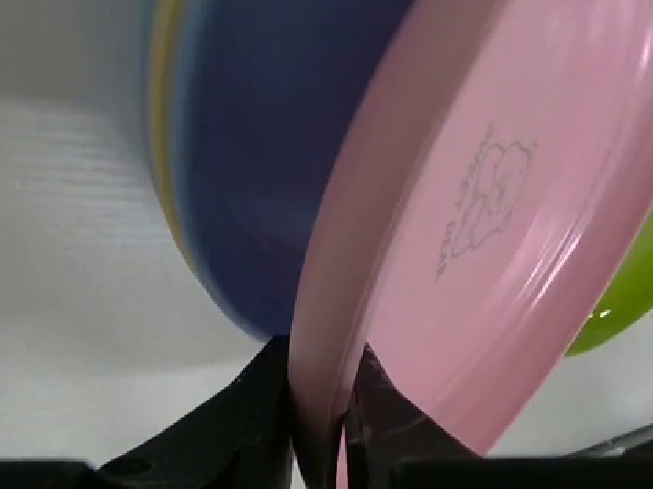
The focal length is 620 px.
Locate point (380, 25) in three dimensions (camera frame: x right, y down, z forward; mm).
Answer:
(14, -58, 166)

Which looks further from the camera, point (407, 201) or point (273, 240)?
point (273, 240)

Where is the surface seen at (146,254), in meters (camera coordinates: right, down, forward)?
(-0.056, 0.003, 0.193)

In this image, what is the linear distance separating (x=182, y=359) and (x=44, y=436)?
2.15 inches

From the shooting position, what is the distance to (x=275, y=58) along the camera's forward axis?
0.155 metres

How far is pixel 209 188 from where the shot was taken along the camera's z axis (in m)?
0.154

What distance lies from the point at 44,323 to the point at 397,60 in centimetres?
14.9

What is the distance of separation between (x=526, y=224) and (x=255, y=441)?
0.152 m

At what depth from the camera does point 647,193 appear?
22.7cm

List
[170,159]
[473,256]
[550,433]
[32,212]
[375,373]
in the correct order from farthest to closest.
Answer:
1. [550,433]
2. [473,256]
3. [32,212]
4. [170,159]
5. [375,373]

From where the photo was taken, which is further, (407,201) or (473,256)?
(473,256)

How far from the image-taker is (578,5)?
16.8cm

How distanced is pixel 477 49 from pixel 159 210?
0.420ft

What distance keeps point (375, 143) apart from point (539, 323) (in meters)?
0.167

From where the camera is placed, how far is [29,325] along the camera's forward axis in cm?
18.6

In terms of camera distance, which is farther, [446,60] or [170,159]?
[170,159]

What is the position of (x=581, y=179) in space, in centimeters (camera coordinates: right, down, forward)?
(9.2, -2.3, 22.0)

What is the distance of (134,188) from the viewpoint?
0.178 metres

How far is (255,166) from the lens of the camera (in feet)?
0.534

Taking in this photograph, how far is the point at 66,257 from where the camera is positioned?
0.589 feet

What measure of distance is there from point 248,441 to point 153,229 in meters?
0.119

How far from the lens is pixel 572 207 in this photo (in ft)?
0.734

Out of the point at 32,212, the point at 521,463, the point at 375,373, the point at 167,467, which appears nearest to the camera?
the point at 521,463
